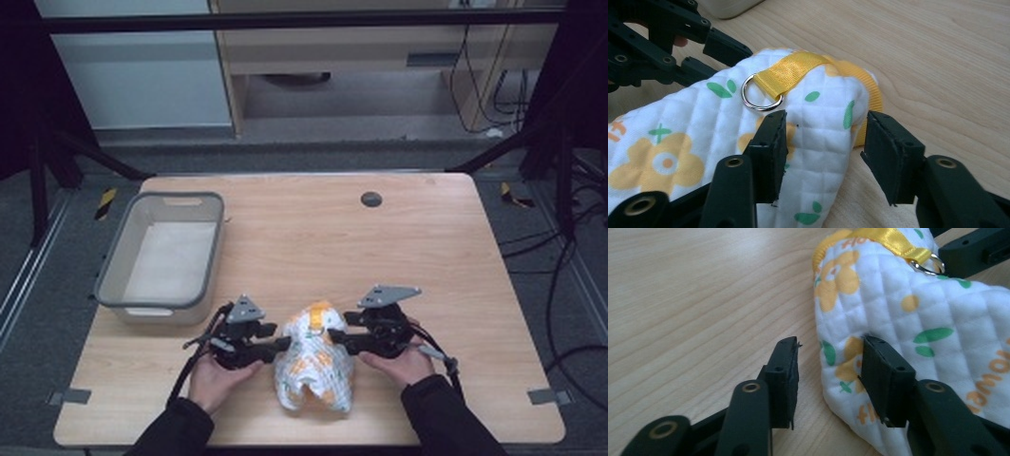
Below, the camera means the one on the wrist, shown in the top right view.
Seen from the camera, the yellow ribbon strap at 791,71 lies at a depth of 11 cm.
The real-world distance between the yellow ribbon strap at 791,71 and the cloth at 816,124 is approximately 3 cm.
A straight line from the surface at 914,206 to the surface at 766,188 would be 10 cm long.
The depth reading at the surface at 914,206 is 12 cm.
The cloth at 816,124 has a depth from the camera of 10 cm.
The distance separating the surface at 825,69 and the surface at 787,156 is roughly 5 cm.
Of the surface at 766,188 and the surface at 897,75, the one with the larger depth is the surface at 897,75.
